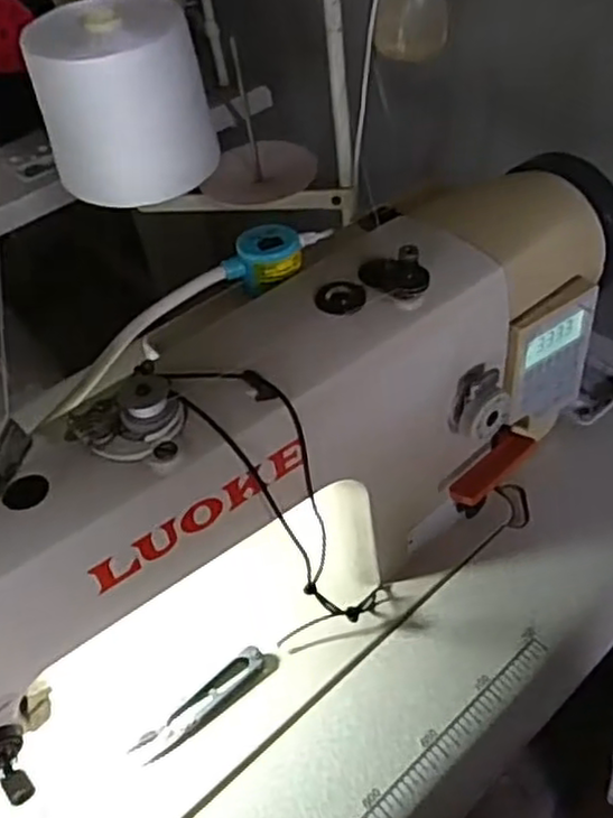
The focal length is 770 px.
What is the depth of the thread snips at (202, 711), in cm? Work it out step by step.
Edges: (136, 760), (264, 652)
Actual size ≈ 11.0 cm
Apparent size = √((264 − 136)² + (760 − 652)²) = 167 px
Distance from the camera = focal length × actual size ÷ apparent size = 770 × 11.0 ÷ 167 = 50.7 cm
